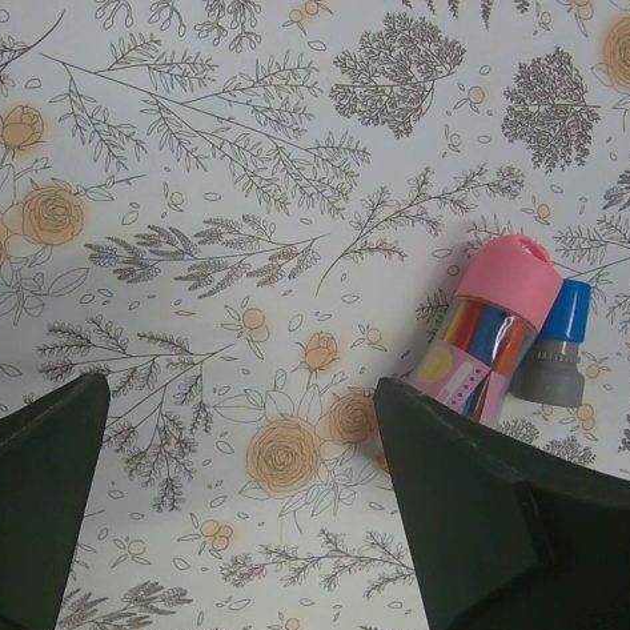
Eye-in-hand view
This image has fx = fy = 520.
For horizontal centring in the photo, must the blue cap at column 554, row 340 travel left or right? left
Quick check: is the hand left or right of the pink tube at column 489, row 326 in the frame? left
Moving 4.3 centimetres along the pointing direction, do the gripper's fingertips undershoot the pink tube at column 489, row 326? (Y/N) Y
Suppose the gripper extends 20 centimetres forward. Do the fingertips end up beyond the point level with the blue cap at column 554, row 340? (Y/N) Y
